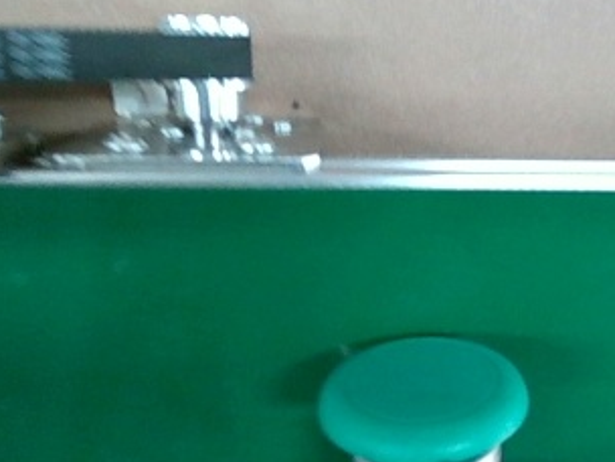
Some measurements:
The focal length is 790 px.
* **the green button at (x=423, y=416) z-depth:** 14.3 centimetres
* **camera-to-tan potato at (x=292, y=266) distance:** Tan potato not found
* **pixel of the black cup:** Black cup not visible
